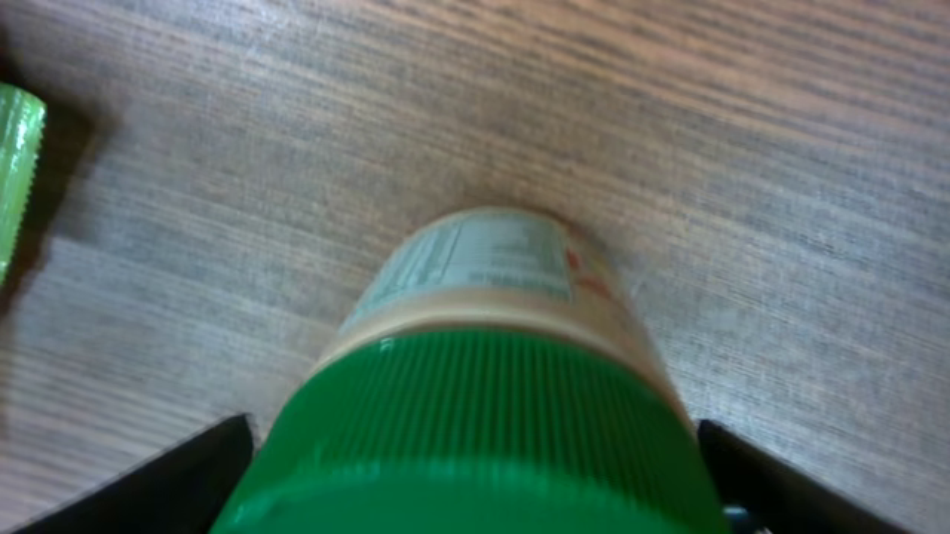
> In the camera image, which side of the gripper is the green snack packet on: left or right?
left
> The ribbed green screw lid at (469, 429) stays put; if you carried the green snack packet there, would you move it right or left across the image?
right
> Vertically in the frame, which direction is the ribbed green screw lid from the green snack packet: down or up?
down
